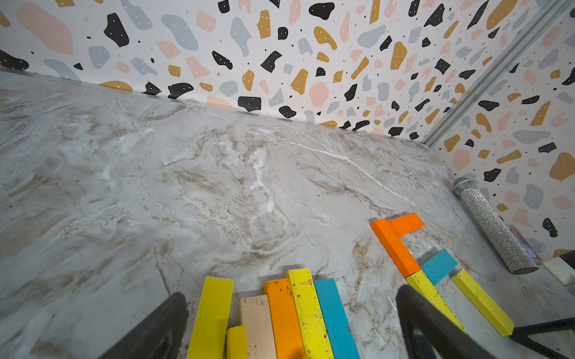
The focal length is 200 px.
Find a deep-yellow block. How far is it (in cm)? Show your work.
Position in the image: (210, 324)
Edge pixels: (196, 316), (227, 322)
Span in pixels = √((227 − 196)² + (322 − 316)²) = 32 px
Physical span ≈ 2.9 cm
Distance = focal length × physical span / span in pixels = 200 × 2.9 / 32 = 18.1 cm
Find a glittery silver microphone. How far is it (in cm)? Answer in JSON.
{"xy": [520, 263], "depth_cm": 39.0}
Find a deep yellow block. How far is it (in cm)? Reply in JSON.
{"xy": [418, 279], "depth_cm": 29.8}
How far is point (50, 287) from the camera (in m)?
0.177
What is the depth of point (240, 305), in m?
0.205
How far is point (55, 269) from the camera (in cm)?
18.6
